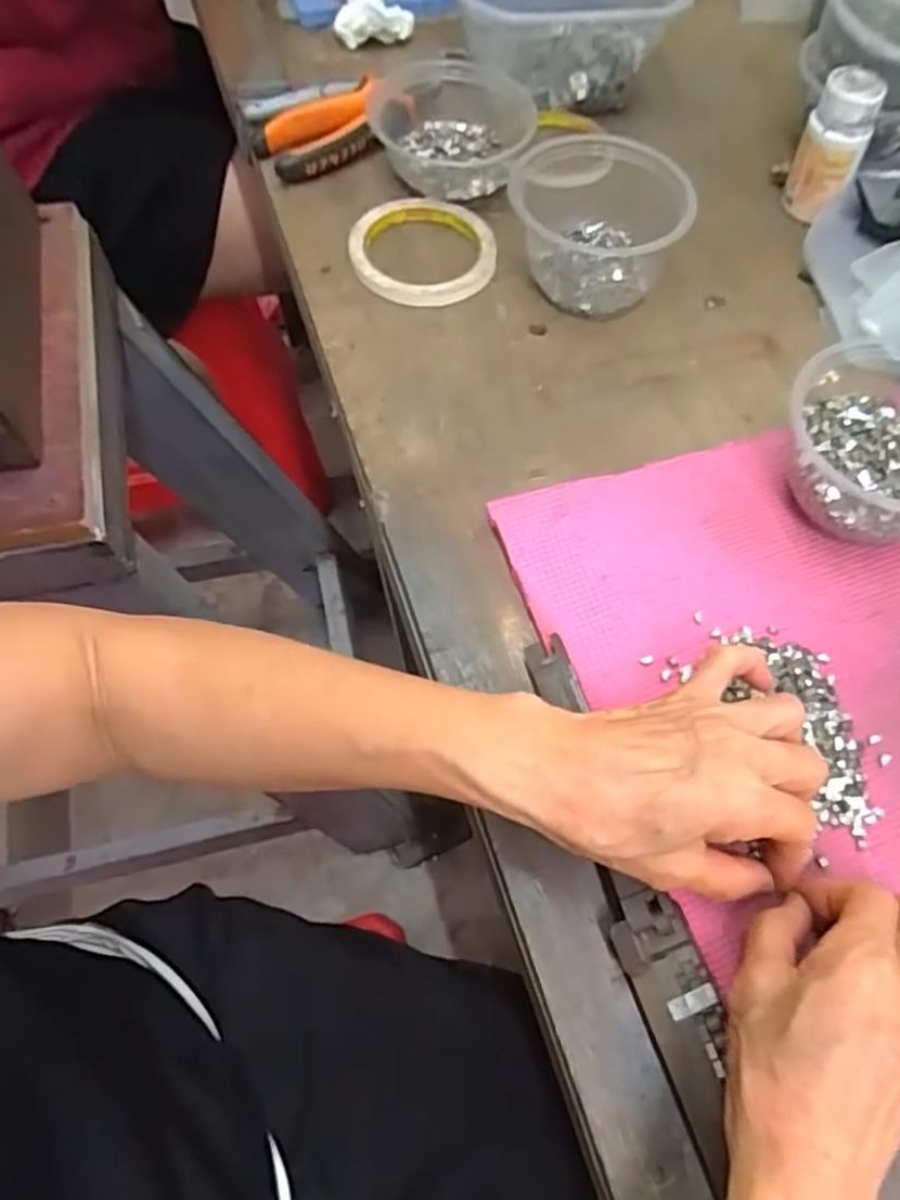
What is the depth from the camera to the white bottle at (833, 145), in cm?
52.6
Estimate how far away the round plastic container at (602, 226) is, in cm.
49.6
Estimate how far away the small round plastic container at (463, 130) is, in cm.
52.9
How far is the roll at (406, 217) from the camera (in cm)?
50.7
